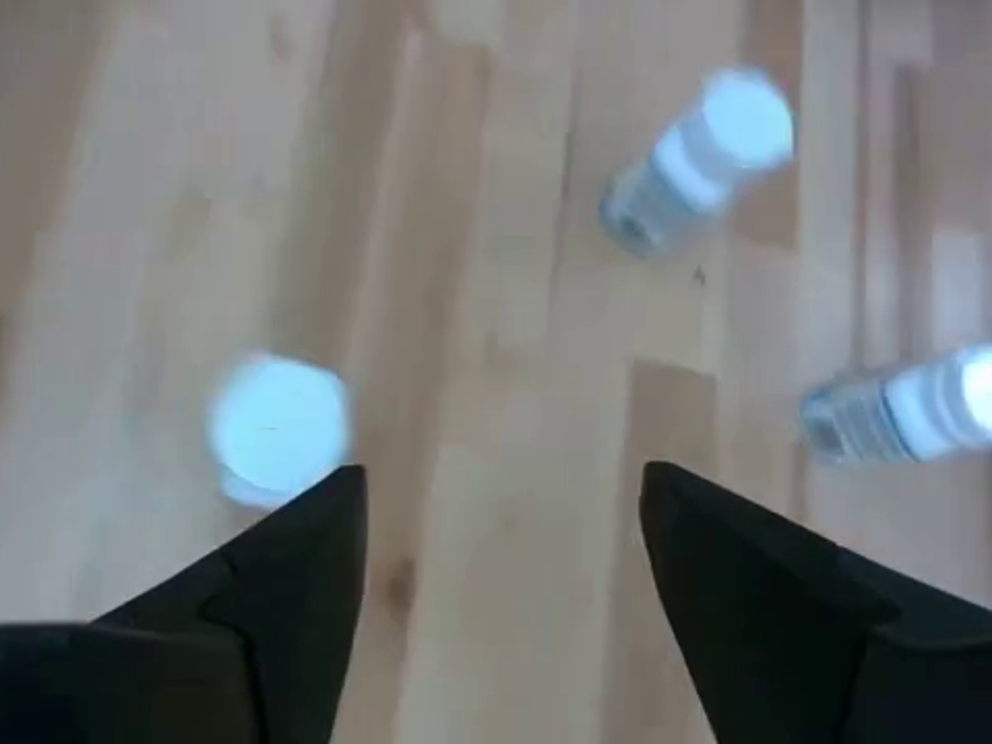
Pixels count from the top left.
Sweeping the gripper from the image's right edge toward its left edge, which object does it meet first, the white cap at (x=277, y=416) or the white bottle at (x=728, y=143)?
Answer:
the white bottle
Reading the photo row by row from the top, which of the white bottle at (x=728, y=143) or the white cap at (x=277, y=416) would you reach first?
Answer:
the white bottle
Measuring sideways from the white bottle at (x=728, y=143), which edge of the frame, left or right, could a ruler reach only in the longest distance?
Answer:
left
If I add a logo on one half, which half makes it overlap the white cap at (x=277, y=416), left or right?
Answer:
left
